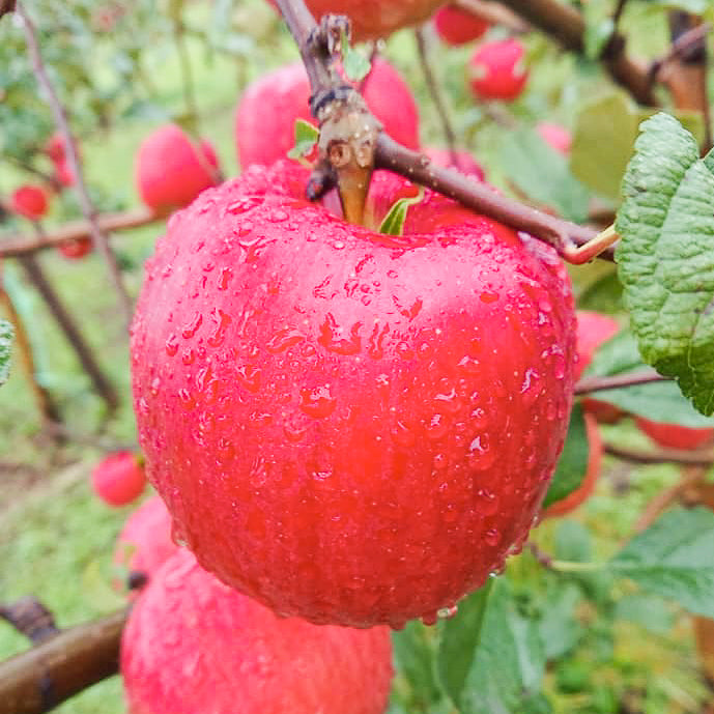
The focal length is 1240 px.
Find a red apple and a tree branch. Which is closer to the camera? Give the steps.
Red apple: pixel (349, 395), depth ≈ 20.8 cm
Tree branch: pixel (618, 381), depth ≈ 28.6 cm
Compare the depths: 20.8 < 28.6
Closer to the camera: red apple
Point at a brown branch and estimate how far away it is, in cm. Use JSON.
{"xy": [69, 330], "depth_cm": 80.9}
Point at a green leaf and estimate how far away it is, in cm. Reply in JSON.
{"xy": [570, 460], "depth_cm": 29.4}
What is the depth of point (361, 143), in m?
0.215
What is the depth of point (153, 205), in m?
0.518
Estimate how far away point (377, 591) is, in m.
0.221
